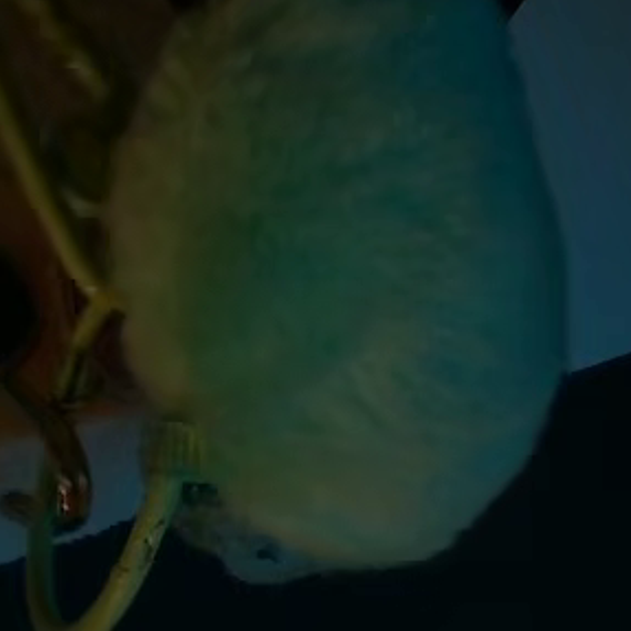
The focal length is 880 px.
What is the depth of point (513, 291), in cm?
6.8
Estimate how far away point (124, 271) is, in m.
0.07
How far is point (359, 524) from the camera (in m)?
0.07
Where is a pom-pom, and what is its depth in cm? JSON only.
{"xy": [341, 269], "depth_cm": 6.4}
